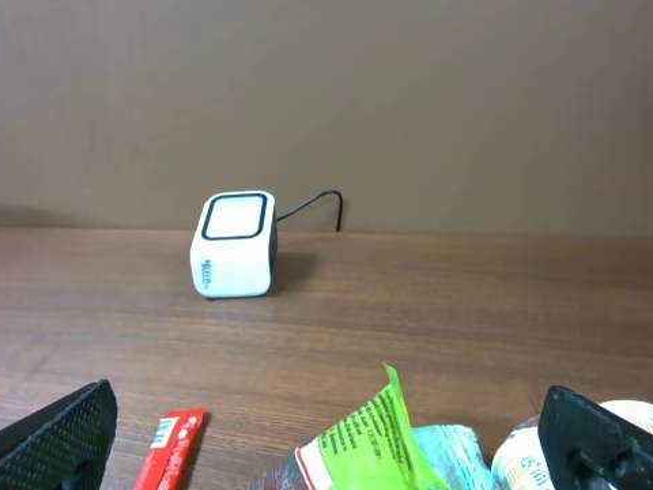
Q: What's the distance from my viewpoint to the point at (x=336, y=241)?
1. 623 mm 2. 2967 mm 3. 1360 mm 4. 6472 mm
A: 1
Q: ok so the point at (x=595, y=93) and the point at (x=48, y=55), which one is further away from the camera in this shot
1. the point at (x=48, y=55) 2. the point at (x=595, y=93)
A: 1
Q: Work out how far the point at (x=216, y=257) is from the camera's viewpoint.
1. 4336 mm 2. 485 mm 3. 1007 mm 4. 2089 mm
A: 2
